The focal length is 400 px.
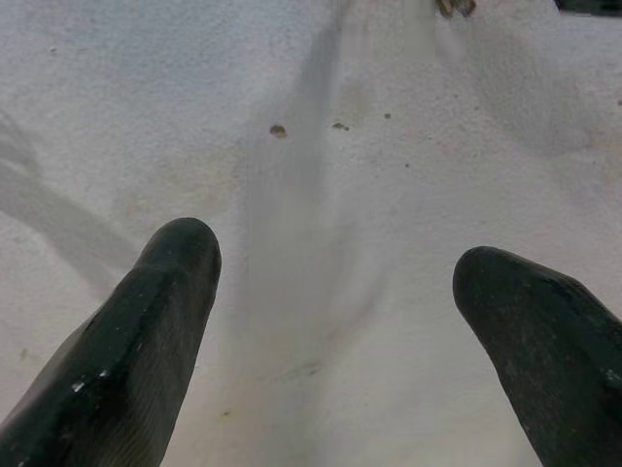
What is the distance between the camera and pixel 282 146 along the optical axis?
215 mm

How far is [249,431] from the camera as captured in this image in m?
0.321

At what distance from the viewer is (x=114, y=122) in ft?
0.631

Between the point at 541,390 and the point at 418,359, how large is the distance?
0.264 metres

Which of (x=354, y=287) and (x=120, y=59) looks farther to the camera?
(x=354, y=287)

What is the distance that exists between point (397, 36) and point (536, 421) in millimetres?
184

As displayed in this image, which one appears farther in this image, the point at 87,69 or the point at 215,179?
the point at 215,179

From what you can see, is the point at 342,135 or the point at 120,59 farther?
the point at 342,135

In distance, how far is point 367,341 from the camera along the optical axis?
299mm

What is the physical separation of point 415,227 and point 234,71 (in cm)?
14.6

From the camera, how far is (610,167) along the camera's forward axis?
26.0 centimetres

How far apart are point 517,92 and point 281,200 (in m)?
0.151

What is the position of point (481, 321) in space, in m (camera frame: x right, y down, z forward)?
(0.041, 0.021, 0.092)

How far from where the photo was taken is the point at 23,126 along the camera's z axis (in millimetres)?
186

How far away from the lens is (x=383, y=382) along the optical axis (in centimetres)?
32.6

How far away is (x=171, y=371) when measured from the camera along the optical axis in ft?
0.238

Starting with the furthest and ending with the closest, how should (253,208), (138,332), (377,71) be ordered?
1. (253,208)
2. (377,71)
3. (138,332)

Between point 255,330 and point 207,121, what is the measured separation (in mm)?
145

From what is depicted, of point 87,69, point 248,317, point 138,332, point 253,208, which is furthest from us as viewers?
point 248,317

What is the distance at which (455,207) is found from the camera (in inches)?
9.99

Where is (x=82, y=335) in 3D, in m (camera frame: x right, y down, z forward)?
(-0.035, 0.016, 0.061)

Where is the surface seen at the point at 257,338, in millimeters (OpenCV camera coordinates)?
(-37, 75, 276)

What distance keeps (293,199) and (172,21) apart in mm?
108
